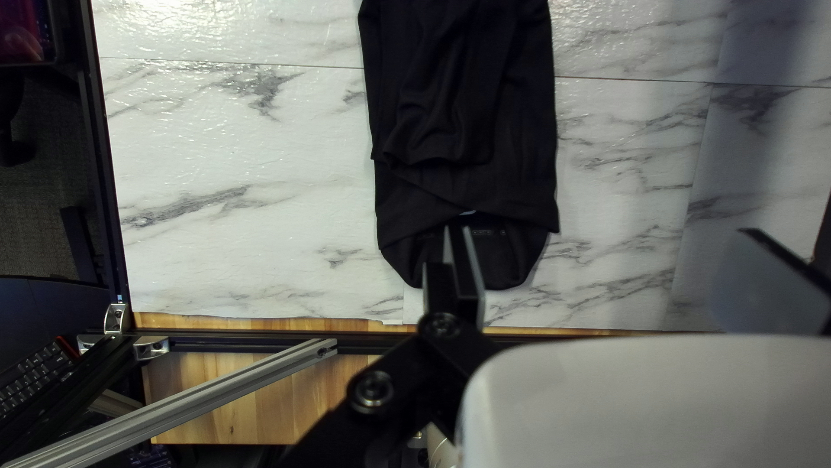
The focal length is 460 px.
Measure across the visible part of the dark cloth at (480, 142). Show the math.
True size ≈ 18.5 cm
Edges: (373, 147), (555, 139)
Apparent size = √((555 - 373)² + (147 - 139)²) = 182 px
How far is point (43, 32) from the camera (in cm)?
43.0
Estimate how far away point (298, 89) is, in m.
0.46
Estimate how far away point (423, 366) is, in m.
0.10
